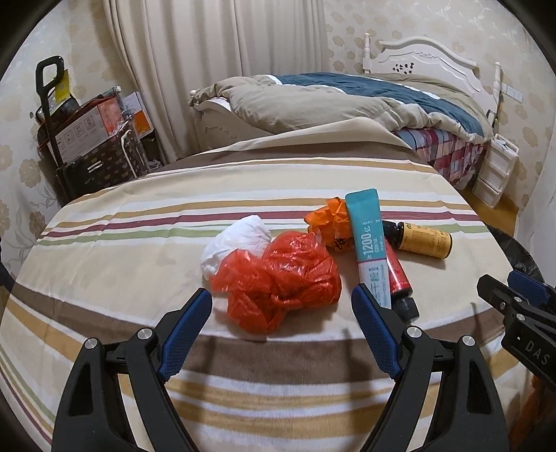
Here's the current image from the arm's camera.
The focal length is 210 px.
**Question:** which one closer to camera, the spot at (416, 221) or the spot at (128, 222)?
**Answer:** the spot at (416, 221)

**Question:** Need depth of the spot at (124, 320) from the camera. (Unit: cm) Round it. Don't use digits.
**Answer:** thirteen centimetres

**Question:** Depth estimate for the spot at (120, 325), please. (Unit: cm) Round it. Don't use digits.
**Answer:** thirteen centimetres

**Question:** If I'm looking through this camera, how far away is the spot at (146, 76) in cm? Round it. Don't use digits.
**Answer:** one hundred eight centimetres

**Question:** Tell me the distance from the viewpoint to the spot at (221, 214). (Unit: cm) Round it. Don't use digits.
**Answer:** twenty-two centimetres

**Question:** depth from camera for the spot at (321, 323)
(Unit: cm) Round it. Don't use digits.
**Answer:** thirteen centimetres

